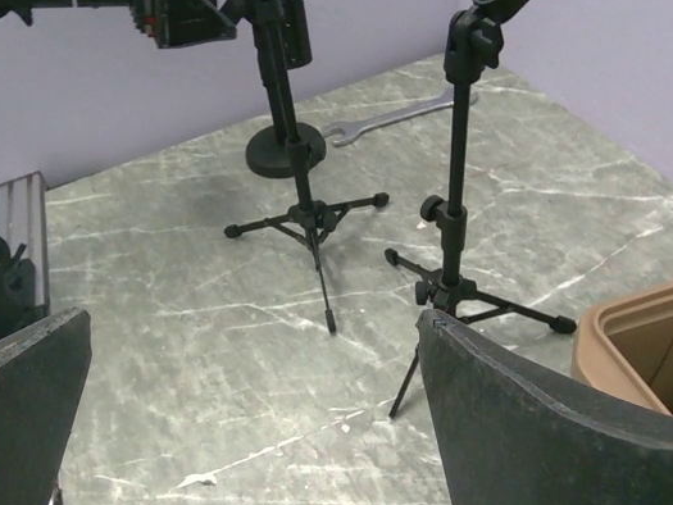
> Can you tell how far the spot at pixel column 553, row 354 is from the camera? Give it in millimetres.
Depth: 525 mm.
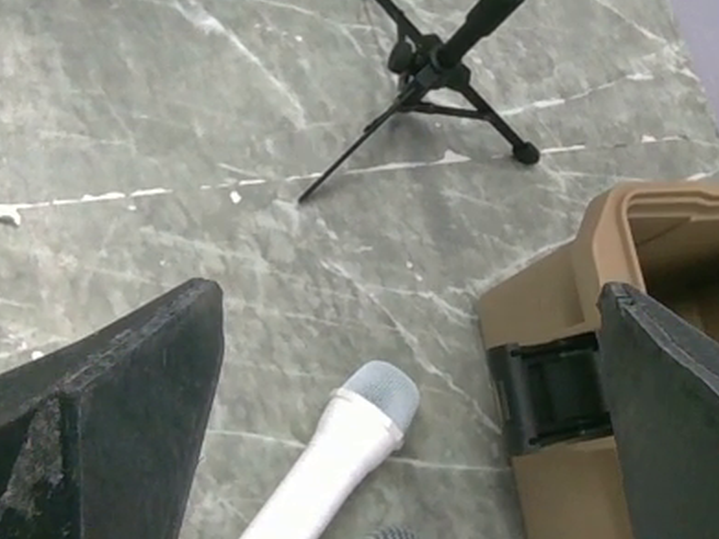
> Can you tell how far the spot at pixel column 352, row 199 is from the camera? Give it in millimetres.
Depth: 532 mm.
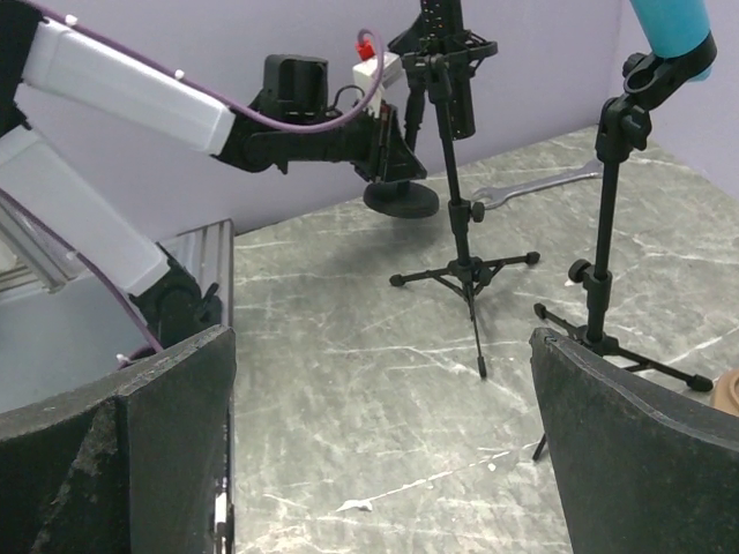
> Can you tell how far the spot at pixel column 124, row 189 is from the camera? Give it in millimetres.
Depth: 825 mm.
